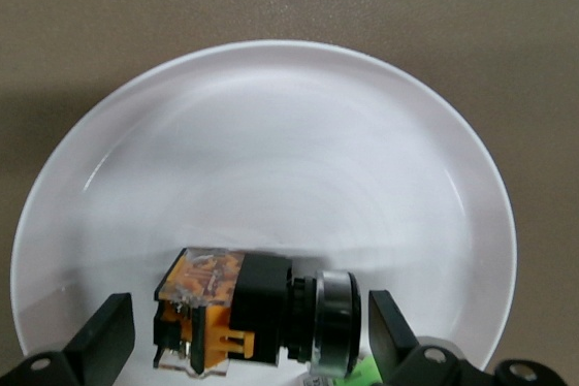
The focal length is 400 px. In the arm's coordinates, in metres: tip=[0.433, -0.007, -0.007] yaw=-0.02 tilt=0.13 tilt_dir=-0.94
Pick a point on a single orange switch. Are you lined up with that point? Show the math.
Single orange switch: at (253, 313)
Where the gripper would land: (250, 298)
Offset right in the picture ≈ 0.000 m
Offset up in the picture ≈ 0.018 m (measured parallel to the ground, though from here the point appears below the landing spot)
Picture right, in the arm's axes = (cos(yaw), sin(yaw)) = (cos(-0.02), sin(-0.02)) = (1.000, -0.020)
Picture up, in the arm's axes = (-sin(yaw), cos(yaw)) = (0.020, 1.000)
Move = offset right × picture right + offset up × picture up = 0.000 × (1.000, -0.020) + 0.018 × (0.020, 1.000) = (0.000, 0.018) m
Goal = tip + move = (0.433, -0.007) + (0.000, 0.018) = (0.433, 0.011) m
Length of the move = √(0.000² + 0.018²) = 0.018 m
Lined up (within 0.02 m)? 0.018 < 0.02, so yes
